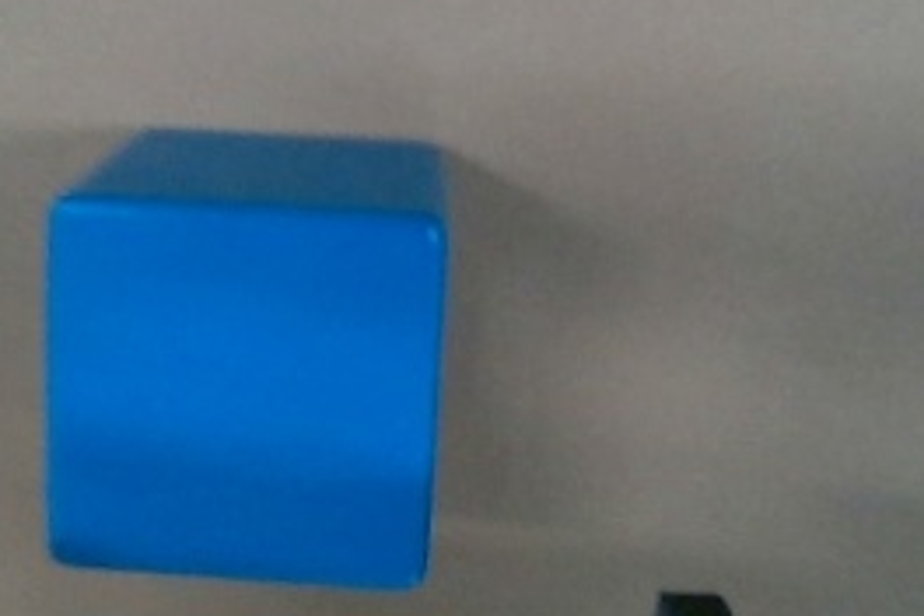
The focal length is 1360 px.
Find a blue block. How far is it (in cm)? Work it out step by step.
Location: (250, 285)
Edge pixels: (47, 346), (438, 367)
Apparent span = √((438 - 47)² + (367 - 346)²) = 392 px
True span ≈ 4.7 cm
Distance = focal length · true span / apparent span = 1360 · 4.7 / 392 = 16.3 cm
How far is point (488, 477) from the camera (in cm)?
21.5
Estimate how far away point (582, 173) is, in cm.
20.6
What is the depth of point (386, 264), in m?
0.159
